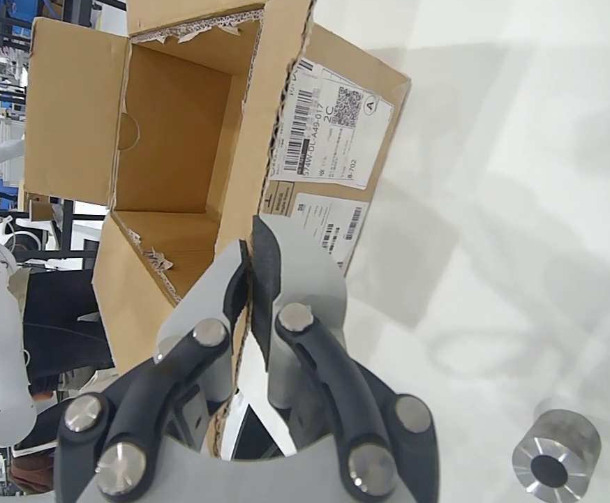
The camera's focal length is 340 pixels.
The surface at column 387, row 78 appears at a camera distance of 10.4 in.
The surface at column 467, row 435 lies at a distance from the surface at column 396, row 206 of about 7.4 in.
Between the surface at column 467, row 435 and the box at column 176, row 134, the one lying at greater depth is the box at column 176, row 134.
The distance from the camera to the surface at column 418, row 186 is 11.6 in.
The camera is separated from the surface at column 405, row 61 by 11.5 in.
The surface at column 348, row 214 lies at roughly 12.2 in from the camera.
